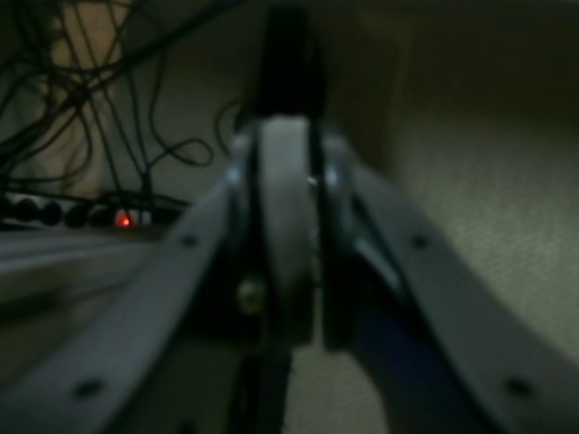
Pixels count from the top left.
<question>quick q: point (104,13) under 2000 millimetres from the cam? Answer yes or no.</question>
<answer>yes</answer>
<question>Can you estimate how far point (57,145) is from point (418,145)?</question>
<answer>617 millimetres</answer>
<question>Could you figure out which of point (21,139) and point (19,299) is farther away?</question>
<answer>point (21,139)</answer>
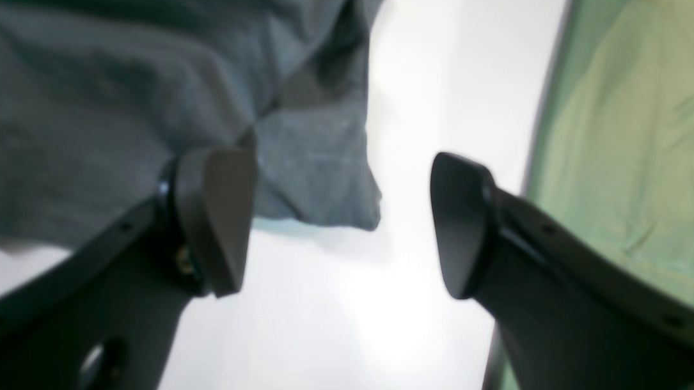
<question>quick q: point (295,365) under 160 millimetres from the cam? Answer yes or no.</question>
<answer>no</answer>
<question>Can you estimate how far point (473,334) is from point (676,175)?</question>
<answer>303 millimetres</answer>
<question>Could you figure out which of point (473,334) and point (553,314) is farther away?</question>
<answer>point (473,334)</answer>
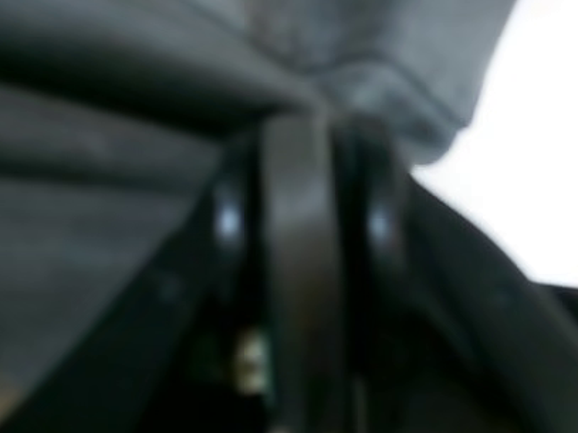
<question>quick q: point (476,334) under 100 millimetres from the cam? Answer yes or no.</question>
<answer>yes</answer>
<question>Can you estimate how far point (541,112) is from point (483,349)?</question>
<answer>92 millimetres</answer>
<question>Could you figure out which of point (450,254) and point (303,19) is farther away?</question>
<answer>point (303,19)</answer>
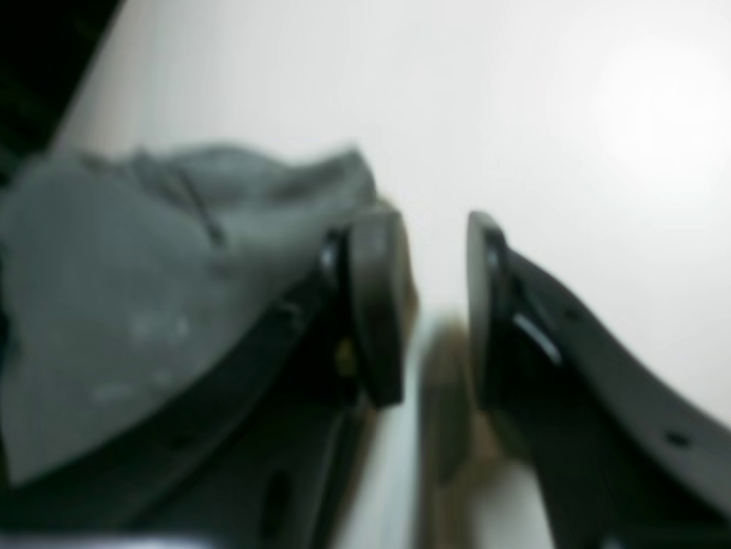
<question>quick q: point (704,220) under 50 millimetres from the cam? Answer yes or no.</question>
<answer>no</answer>
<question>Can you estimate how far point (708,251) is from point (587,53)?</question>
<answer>77 millimetres</answer>
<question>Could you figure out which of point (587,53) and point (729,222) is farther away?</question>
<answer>point (587,53)</answer>
